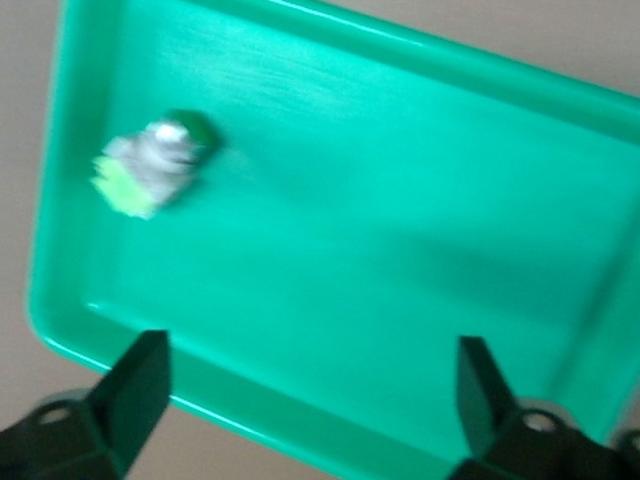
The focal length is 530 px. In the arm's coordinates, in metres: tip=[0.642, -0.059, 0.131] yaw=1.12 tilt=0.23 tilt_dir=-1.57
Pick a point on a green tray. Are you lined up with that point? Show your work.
Green tray: at (358, 246)
Spot straight below the gripper: (378, 236)
Error right in the image ~ -0.011 m
Error up in the image ~ -0.007 m
Image right, in the arm's axes = (cos(yaw), sin(yaw)) = (cos(1.12), sin(1.12)) = (0.436, 0.900)
Image up, in the arm's axes = (-sin(yaw), cos(yaw)) = (-0.900, 0.436)
Move = error right * image right + error up * image up = -0.011 * (0.436, 0.900) + (-0.007) * (-0.900, 0.436) = (0.002, -0.013) m
New position = tip + move = (0.642, -0.059) + (0.002, -0.013) = (0.644, -0.072) m
Distance to move = sqrt(0.002**2 + (-0.013)**2) = 0.013 m
Lined up (within 0.02 m)? 0.013 < 0.02, so yes
